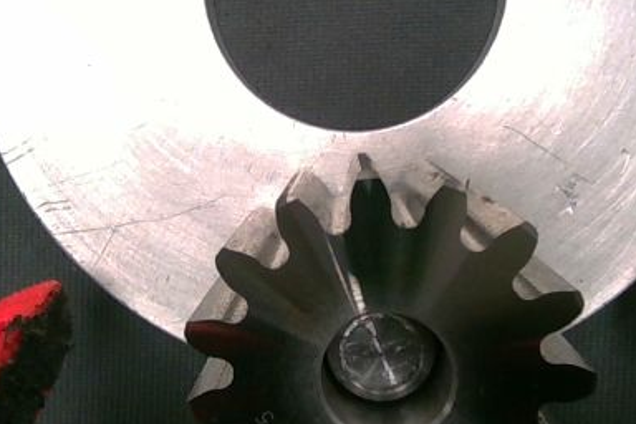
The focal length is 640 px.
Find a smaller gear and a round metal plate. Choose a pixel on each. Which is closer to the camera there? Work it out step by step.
Smaller gear: pixel (390, 356), depth ≈ 8.4 cm
Round metal plate: pixel (600, 116), depth ≈ 10.5 cm
Depths: 8.4 < 10.5
Answer: smaller gear
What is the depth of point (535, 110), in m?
0.106
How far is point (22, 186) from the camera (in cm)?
11.1
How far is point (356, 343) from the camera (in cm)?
8.6
